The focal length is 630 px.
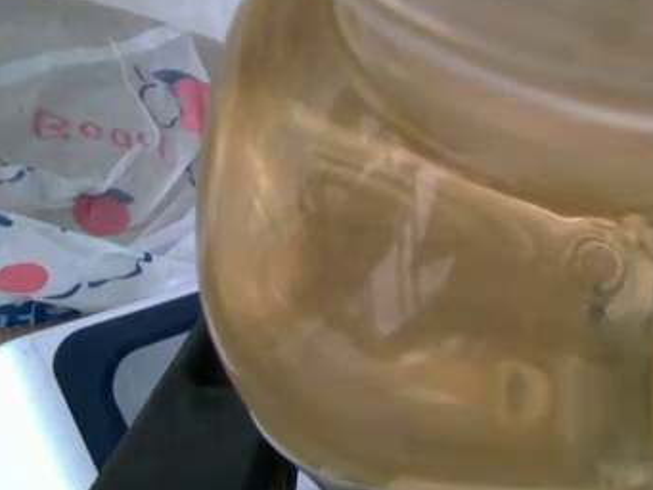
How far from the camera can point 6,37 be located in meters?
0.30

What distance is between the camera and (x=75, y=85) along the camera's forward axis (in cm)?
30.8

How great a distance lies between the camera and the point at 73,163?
287 millimetres

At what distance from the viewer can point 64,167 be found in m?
0.28

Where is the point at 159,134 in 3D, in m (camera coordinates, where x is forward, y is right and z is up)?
(0.322, -0.080, 0.055)

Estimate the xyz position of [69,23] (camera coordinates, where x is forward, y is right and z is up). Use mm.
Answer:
(318, -122, 107)

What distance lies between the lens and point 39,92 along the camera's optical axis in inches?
11.63

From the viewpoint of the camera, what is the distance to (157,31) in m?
0.35

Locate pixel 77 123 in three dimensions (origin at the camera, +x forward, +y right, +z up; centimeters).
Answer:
(29.9, -11.0, 5.5)

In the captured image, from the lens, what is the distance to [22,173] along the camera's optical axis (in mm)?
264

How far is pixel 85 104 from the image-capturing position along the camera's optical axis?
0.31 m

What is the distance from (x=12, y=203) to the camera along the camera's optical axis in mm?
257
